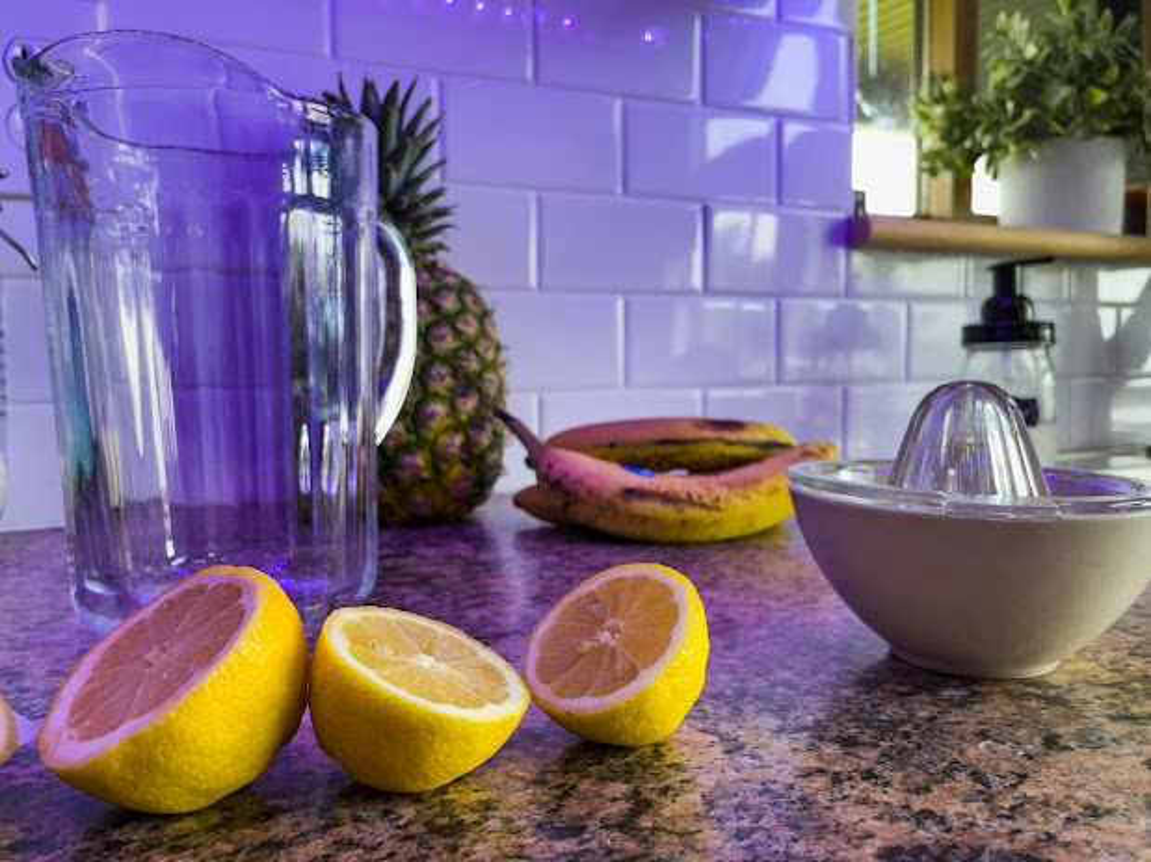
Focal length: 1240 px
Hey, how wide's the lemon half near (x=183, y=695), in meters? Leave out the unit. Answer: 0.061
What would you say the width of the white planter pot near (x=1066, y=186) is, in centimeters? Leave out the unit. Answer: 10.8
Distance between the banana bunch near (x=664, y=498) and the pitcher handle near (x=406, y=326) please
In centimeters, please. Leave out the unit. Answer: 18.9
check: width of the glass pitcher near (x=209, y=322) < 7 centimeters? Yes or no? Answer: No
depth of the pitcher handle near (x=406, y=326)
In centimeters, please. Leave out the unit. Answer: 56.4
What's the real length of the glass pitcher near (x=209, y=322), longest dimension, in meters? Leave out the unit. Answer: 0.240
